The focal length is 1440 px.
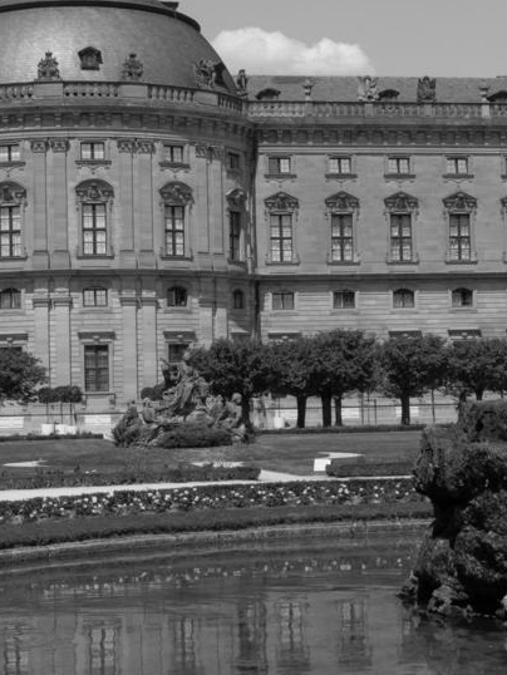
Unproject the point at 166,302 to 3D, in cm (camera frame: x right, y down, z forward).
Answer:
(-466, -185, 7705)

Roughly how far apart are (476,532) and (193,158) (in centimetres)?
6028

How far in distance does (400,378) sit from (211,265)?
14.1m

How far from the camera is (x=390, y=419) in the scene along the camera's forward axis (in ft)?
256

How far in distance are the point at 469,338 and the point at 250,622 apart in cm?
5807

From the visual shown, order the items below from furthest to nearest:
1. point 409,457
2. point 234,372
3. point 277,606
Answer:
point 234,372 > point 409,457 > point 277,606

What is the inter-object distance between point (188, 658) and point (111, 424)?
55588 millimetres

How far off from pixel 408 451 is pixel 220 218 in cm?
3239

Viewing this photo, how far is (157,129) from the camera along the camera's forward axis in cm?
7650

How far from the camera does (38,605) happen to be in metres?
21.4

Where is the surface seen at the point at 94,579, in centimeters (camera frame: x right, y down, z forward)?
(-265, 403, 2410)

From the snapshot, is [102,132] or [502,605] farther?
[102,132]

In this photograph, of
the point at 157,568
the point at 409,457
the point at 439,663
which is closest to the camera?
the point at 439,663

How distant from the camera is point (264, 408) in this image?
7405cm

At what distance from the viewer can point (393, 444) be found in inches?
2064

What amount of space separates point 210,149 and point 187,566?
180ft

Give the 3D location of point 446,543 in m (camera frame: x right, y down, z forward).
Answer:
(2.68, 2.87, 20.10)

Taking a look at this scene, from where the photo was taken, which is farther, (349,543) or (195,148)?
(195,148)

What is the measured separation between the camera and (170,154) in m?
77.2

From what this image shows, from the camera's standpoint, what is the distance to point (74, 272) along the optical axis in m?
75.4

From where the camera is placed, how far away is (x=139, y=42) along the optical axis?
78312 millimetres

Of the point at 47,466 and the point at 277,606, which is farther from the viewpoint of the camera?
the point at 47,466

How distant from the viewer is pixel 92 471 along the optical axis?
41.2 m
